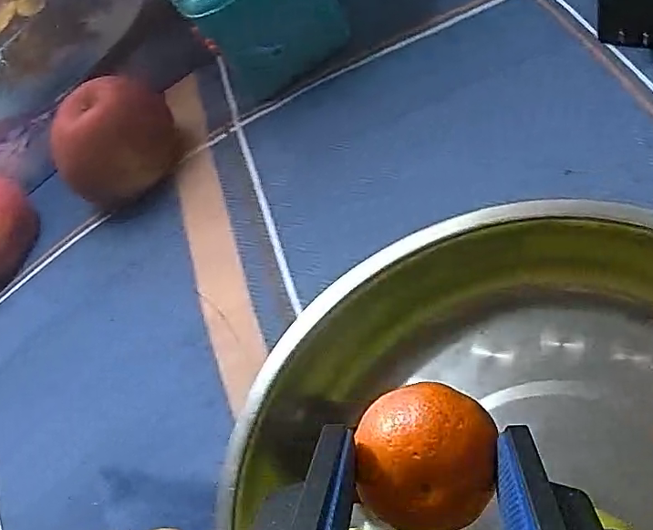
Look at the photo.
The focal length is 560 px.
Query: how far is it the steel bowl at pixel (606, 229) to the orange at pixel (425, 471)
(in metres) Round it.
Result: Just about 0.12 metres.
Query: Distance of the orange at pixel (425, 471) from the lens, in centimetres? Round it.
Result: Approximately 11 centimetres.
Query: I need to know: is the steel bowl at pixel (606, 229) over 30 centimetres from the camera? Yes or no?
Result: No
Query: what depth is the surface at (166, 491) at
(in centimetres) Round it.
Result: 24 centimetres, roughly.
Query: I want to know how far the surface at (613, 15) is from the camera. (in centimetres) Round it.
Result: I'd estimate 24 centimetres.
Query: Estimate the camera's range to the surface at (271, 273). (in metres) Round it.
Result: Around 0.27 metres.
